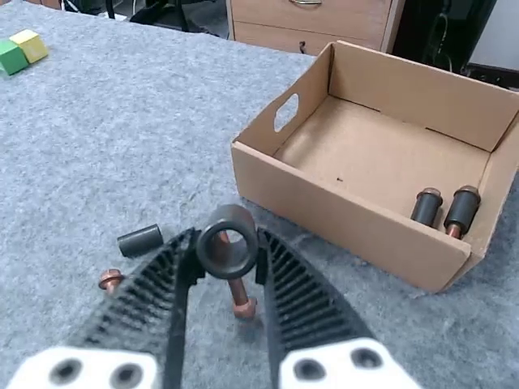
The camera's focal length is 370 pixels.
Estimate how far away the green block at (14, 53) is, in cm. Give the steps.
True size ≈ 4.1 cm
Endpoints: (14, 43), (14, 73)
Apparent size = 73 - 43 = 30 px
Depth = focal length × true size / apparent size = 370 × 4.1 / 30 = 50.6 cm
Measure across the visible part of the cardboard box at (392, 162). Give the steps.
True size ≈ 20.0 cm
Endpoints: (261, 113), (502, 203)
Apparent size = √((502 - 261)² + (203 - 113)²) = 257 px
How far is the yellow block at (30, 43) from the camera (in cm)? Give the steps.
True size ≈ 3.1 cm
Endpoints: (22, 51), (39, 37)
Apparent size = √((39 - 22)² + (51 - 37)²) = 22 px
Depth = focal length × true size / apparent size = 370 × 3.1 / 22 = 52.1 cm
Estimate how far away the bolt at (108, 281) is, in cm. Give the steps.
True size ≈ 1.9 cm
Endpoints: (103, 289), (117, 269)
Apparent size = √((117 - 103)² + (289 - 269)²) = 24 px
Depth = focal length × true size / apparent size = 370 × 1.9 / 24 = 29.3 cm
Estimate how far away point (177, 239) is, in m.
0.126
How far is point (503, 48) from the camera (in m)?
1.207
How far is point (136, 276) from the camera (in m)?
0.104
